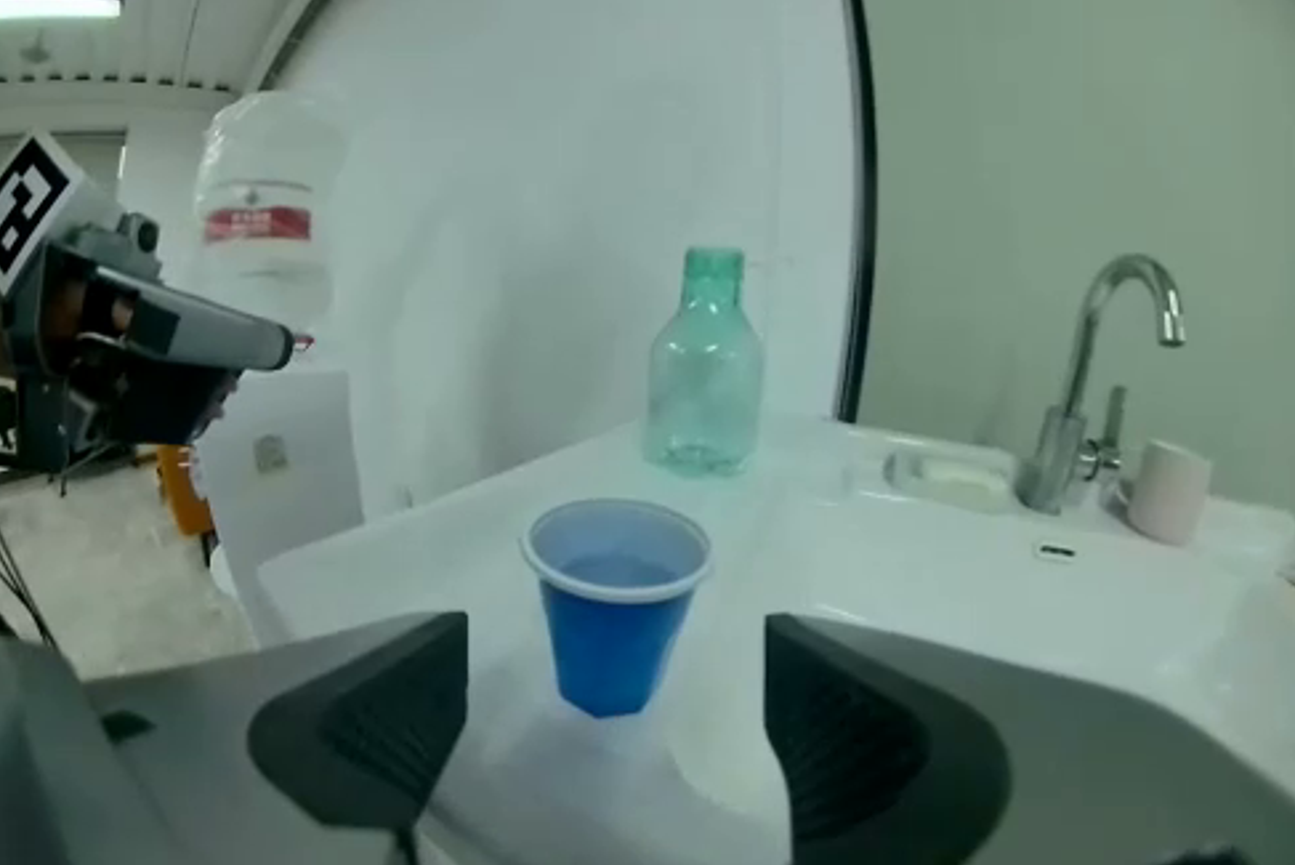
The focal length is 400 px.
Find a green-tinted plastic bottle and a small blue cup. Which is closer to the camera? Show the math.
Green-tinted plastic bottle: at (700, 368), depth ≈ 41.1 cm
Small blue cup: at (618, 605), depth ≈ 12.2 cm
Comparison: 12.2 < 41.1
Closer: small blue cup
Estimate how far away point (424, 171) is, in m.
0.86
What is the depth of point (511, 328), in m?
0.76
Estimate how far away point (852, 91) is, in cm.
38.2
